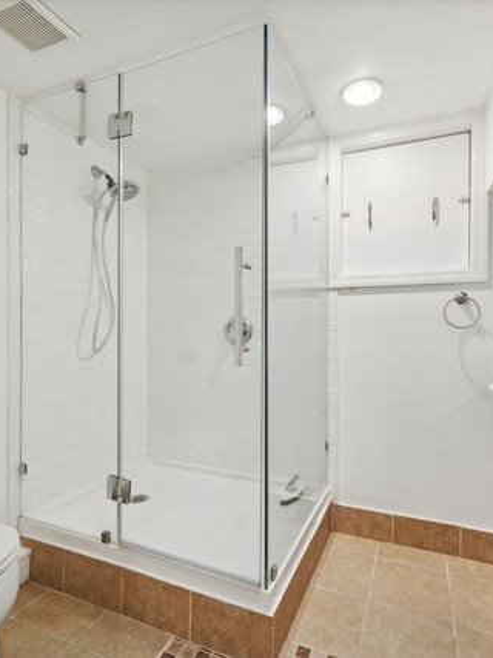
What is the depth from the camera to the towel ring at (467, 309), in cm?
180.0
